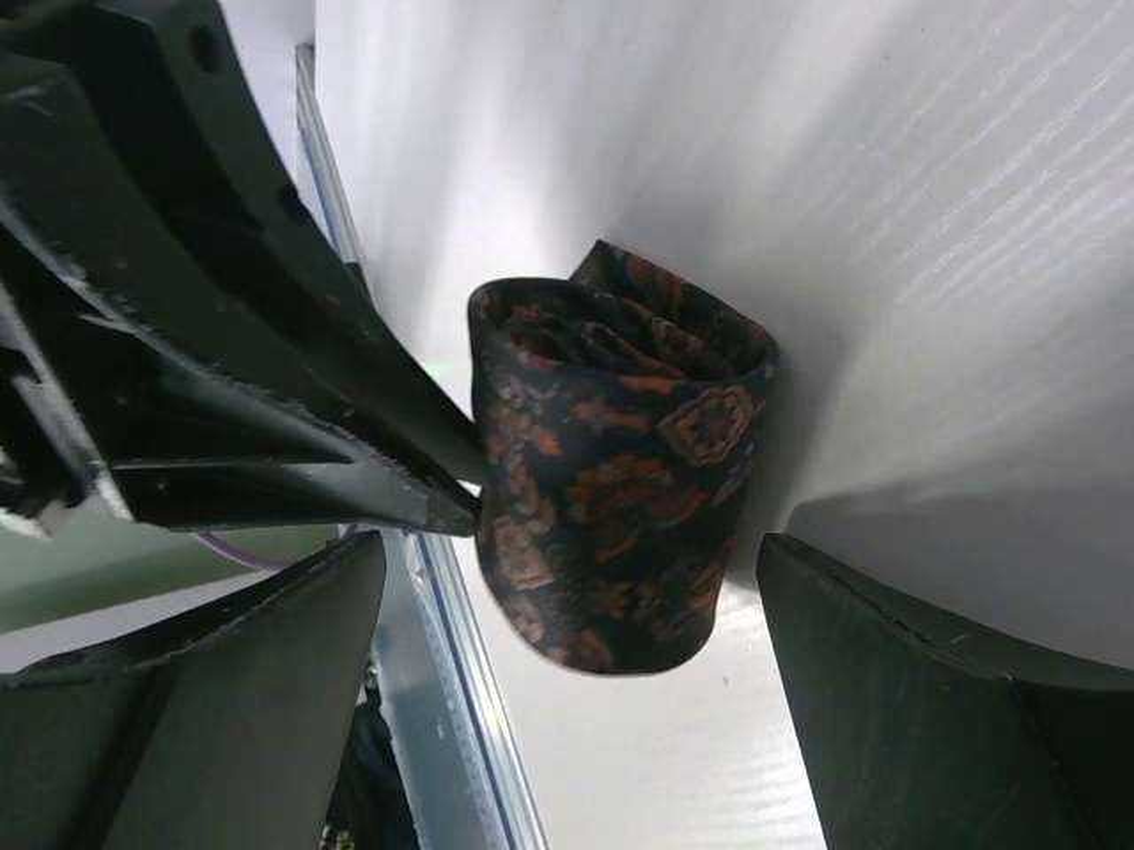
width of the fabric at pixel (621,381) in scene: 60 millimeters
range to the fabric at pixel (621,381): 131 millimeters
length estimate for the fabric at pixel (621,381): 101 millimeters
